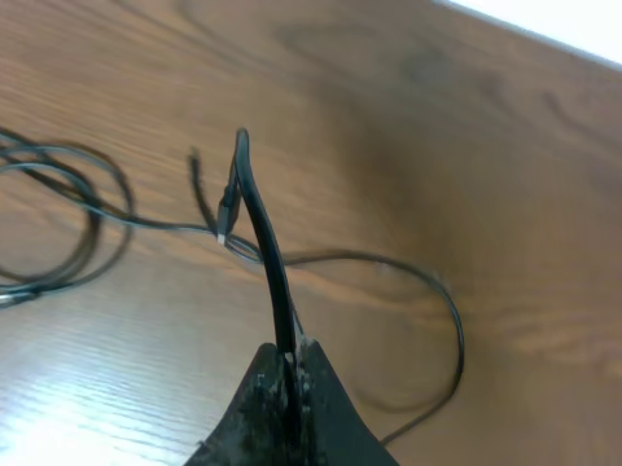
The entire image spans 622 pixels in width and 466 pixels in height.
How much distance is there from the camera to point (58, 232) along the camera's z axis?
0.352 m

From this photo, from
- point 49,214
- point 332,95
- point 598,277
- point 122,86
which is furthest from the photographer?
point 598,277

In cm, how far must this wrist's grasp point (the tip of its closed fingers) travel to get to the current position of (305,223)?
31.2

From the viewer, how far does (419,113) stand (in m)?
0.445

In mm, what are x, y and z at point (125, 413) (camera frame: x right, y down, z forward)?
(-159, 155, 348)

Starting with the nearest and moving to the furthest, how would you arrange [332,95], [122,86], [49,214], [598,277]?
[49,214] < [122,86] < [332,95] < [598,277]

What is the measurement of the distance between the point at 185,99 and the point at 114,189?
109 millimetres

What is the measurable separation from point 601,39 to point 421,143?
9.88 inches

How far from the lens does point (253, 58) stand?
412 mm

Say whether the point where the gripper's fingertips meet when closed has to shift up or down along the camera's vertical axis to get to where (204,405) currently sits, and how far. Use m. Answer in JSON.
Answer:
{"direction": "down", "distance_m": 0.118}

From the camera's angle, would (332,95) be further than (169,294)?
Yes

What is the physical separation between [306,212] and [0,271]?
0.896 feet

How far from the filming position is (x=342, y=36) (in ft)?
1.432

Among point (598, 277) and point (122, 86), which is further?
point (598, 277)

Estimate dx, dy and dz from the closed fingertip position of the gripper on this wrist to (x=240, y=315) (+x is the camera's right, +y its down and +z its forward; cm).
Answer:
(-5.8, 4.0, 28.5)

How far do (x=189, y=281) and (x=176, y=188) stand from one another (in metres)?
0.087

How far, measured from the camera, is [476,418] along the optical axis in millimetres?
418

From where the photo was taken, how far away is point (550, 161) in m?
0.474

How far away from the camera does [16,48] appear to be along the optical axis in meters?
0.362

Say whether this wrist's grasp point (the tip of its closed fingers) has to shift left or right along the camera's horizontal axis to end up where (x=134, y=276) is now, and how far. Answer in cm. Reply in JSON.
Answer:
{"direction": "left", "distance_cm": 15.0}

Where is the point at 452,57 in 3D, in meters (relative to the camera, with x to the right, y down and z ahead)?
(0.152, -0.190, 0.463)

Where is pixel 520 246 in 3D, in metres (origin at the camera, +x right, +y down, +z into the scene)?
(0.217, 0.014, 0.452)

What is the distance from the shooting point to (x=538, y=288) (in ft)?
1.479

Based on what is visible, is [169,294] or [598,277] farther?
[598,277]

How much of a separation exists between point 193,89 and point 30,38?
155 millimetres

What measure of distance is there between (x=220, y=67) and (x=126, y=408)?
1.064 ft

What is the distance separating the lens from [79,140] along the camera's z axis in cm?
36.5
